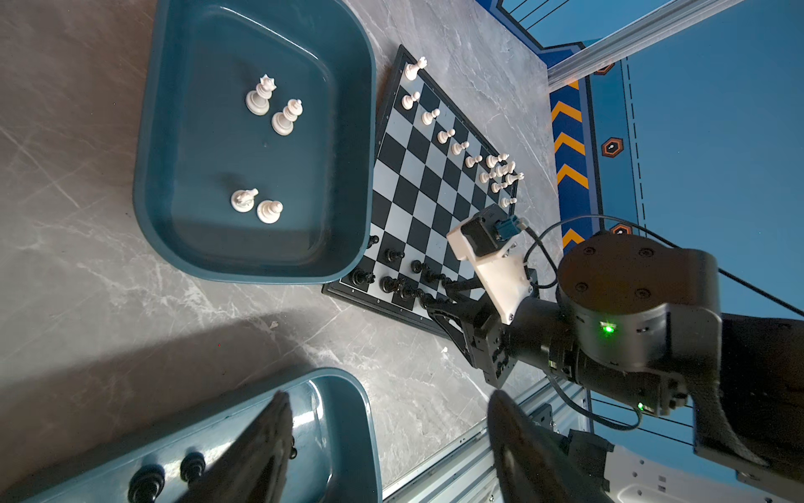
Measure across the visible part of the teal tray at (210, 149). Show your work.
Real span ≈ 17.0 cm
Edge pixels: (139, 135), (373, 144)
Span in the image = √((373 − 139)² + (144 − 135)²) = 234 px
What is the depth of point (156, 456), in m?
0.206
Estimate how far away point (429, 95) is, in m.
0.400
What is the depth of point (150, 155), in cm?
17.0
